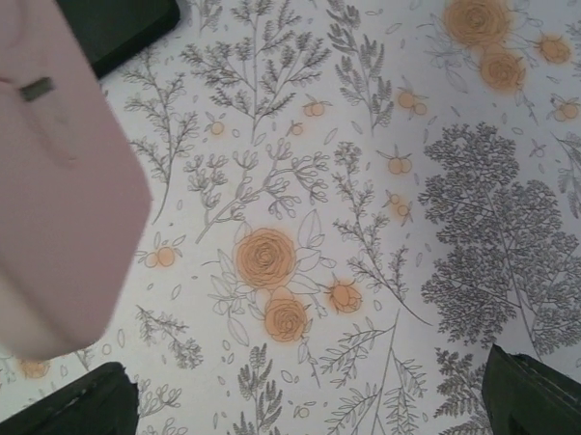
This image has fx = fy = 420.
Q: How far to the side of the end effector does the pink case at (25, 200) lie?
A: Maybe 2.0in left.
